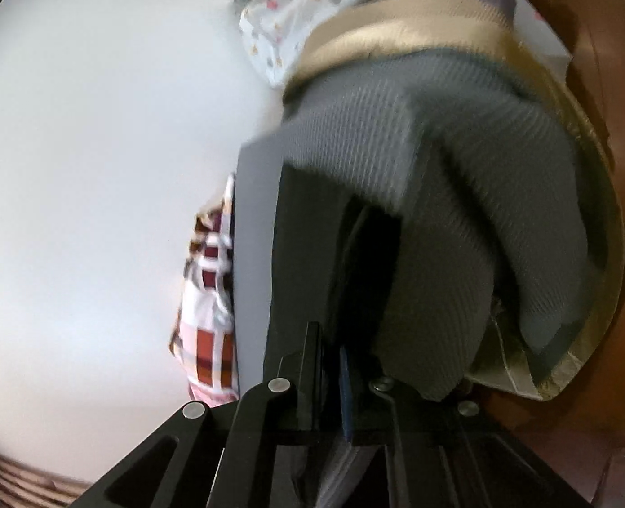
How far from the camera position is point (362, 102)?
11.4 cm

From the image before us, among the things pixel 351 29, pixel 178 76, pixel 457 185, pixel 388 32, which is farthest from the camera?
pixel 178 76

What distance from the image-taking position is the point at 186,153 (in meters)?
0.636

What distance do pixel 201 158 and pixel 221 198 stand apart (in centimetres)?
12.1

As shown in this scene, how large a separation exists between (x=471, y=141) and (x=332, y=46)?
23.1cm

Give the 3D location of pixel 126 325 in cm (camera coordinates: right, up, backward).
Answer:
(-57.1, -21.4, -68.5)

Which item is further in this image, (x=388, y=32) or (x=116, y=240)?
(x=116, y=240)

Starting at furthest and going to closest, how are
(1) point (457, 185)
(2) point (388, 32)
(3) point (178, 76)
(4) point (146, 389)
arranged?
(4) point (146, 389) → (3) point (178, 76) → (2) point (388, 32) → (1) point (457, 185)

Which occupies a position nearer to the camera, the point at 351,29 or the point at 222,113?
the point at 351,29

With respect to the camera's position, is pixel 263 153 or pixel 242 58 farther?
pixel 242 58

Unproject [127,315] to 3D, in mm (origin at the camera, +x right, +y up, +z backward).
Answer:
(-558, -182, -681)

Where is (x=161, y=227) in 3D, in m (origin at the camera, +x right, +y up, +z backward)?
(-0.407, 0.073, -0.666)

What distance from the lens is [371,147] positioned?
0.366 ft

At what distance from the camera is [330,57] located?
0.246m

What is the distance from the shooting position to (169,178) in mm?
640

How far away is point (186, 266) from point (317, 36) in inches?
24.51

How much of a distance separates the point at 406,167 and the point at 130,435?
1.298m

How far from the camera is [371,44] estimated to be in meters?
0.201

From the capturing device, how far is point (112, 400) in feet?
2.330

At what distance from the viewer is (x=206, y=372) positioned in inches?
24.42

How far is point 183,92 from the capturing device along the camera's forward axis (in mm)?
580

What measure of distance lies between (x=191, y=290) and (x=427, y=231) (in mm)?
645

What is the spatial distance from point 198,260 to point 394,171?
65.6cm
